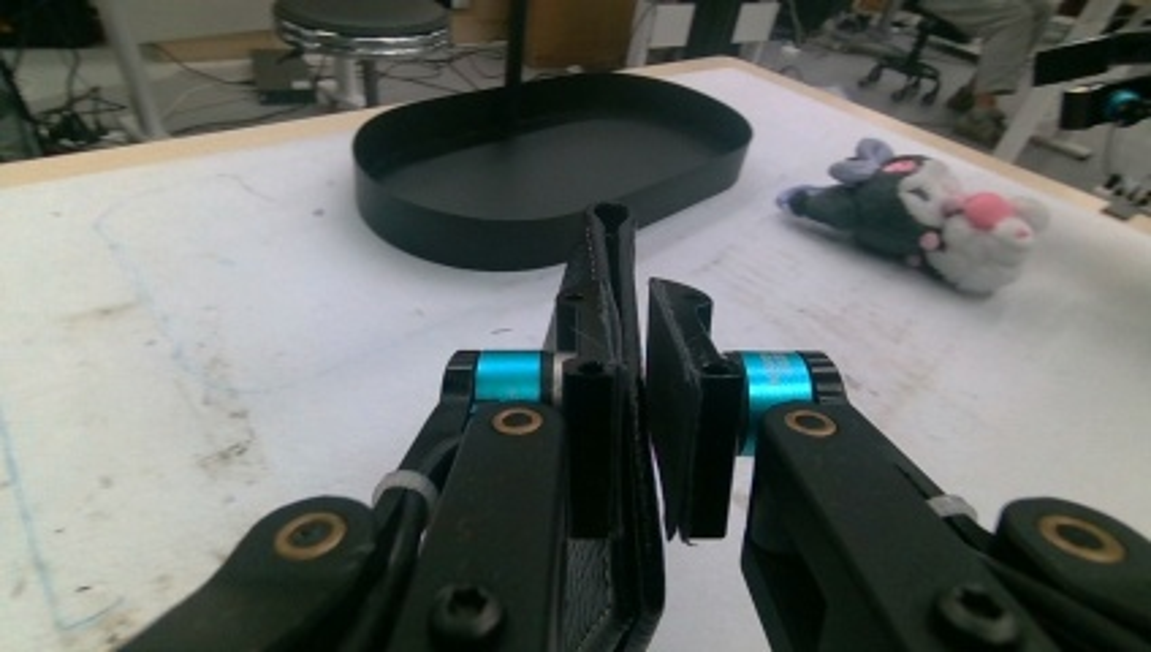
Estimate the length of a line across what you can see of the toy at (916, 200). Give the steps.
Actual size ≈ 5.9 cm
Endpoints: (892, 256), (933, 162)
Size in pixels = sqrt((933 - 892)^2 + (256 - 162)^2) = 103 px
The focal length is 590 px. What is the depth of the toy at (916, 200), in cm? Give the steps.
Distance from the camera = focal length * actual size / size in pixels = 590 * 5.9 / 103 = 33.8 cm
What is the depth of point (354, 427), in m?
0.208
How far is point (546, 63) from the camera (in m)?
2.543
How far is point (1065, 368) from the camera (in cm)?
30.2
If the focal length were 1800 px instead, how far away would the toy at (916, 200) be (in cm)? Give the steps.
Distance from the camera = focal length * actual size / size in pixels = 1800 * 5.9 / 103 = 103.1 cm
